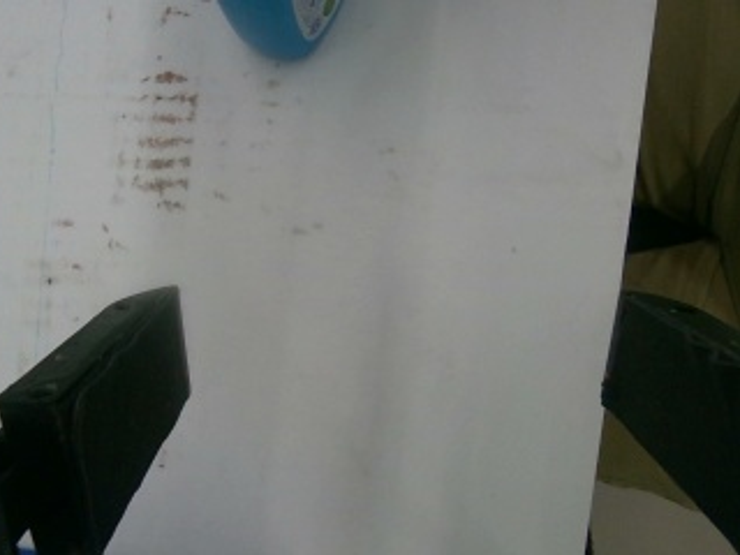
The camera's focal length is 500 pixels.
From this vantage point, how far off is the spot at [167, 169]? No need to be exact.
about 26cm
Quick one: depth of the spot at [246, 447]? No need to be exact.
about 26cm
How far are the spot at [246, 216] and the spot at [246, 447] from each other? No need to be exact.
about 12cm
